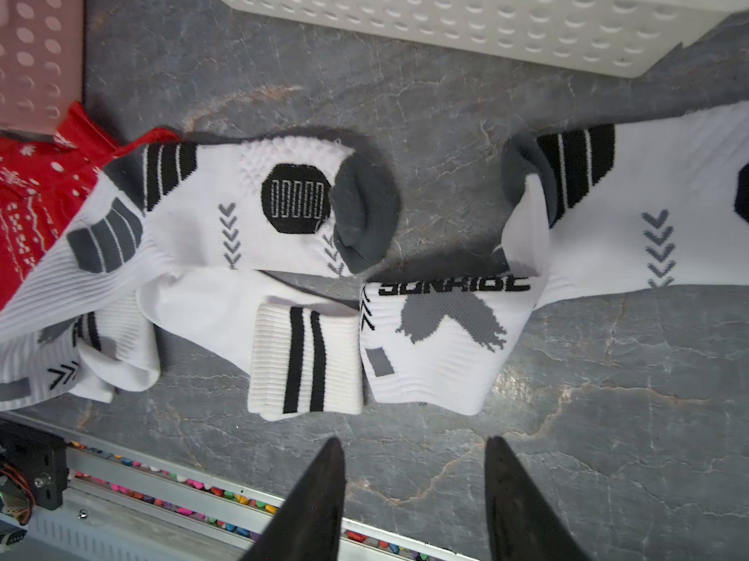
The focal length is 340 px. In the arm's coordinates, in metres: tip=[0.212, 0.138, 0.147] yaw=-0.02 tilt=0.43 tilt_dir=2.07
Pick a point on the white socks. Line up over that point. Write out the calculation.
White socks: at (448, 349)
Where the gripper would land: (451, 347)
Gap right in the picture ≈ -0.002 m
Gap up in the picture ≈ -0.002 m
Picture right, in the arm's axes = (cos(yaw), sin(yaw)) = (cos(-0.02), sin(-0.02)) = (1.000, -0.020)
Picture up, in the arm's axes = (-sin(yaw), cos(yaw)) = (0.020, 1.000)
Move = gap right × picture right + gap up × picture up = -0.002 × (1.000, -0.020) + (-0.002) × (0.020, 1.000) = (-0.002, -0.002) m
New position = tip + move = (0.212, 0.138) + (-0.002, -0.002) = (0.210, 0.136) m
Distance to move = √((-0.002)² + (-0.002)²) = 0.003 m
Already lined up (within 0.02 m)? 0.003 < 0.02, so yes
